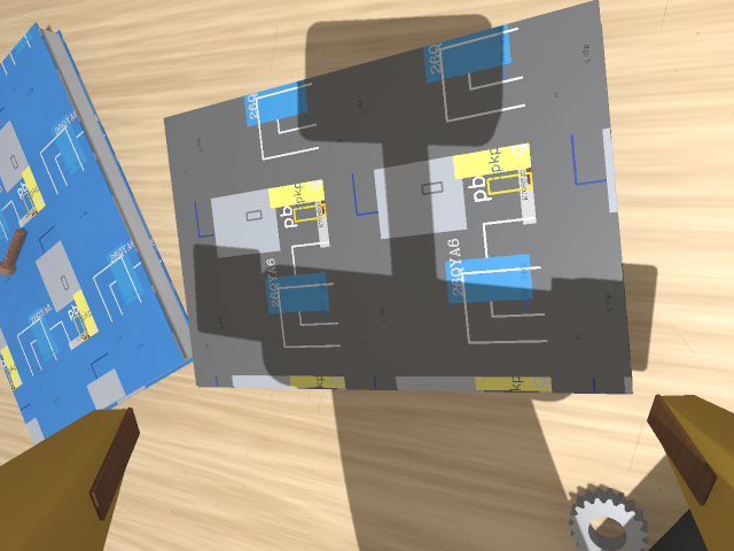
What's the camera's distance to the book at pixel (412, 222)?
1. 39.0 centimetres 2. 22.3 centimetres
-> 2
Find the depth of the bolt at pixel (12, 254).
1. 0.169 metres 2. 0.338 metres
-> 2
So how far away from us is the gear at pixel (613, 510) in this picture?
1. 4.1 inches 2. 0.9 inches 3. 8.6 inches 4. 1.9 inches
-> 3
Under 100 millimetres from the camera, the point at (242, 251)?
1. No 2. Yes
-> 1
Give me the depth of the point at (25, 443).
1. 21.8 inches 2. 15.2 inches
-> 2
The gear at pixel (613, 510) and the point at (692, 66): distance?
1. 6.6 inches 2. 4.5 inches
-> 1
